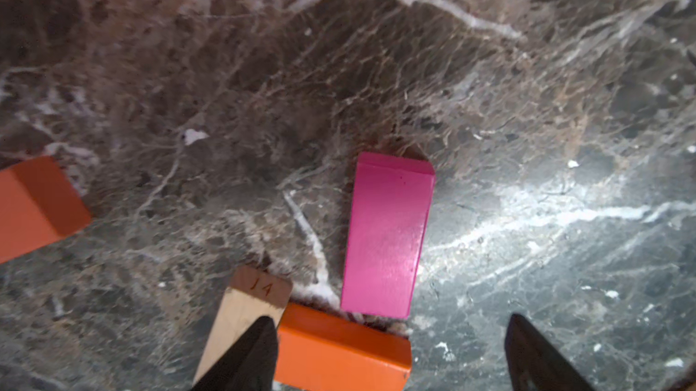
(1) How far must I push the gripper forward so the fingertips line up with the orange building block seen at (x=341, y=361)? Reply in plain English.
Solution: 0.021 meters or so.
(2) how far ahead of the gripper tips is the magenta wooden brick seen at (x=393, y=181) along its axis
Reply in plain English.
Solution: Estimated 0.034 meters.
(3) The orange building block seen at (x=341, y=361) relative to the end effector axis, up/down, as seen from the wrist camera? Reply in plain English.
Solution: Shift 0.048 meters down to line up.
(4) The orange building block seen at (x=341, y=361) — left of the gripper or not? Write 1 for yes and 0 for no.
Solution: 1
(5) How much up-down offset separates the magenta wooden brick seen at (x=393, y=181) from the TCP's approach line in the tool frame? Reply in plain English.
Solution: Jog 0.030 meters up.
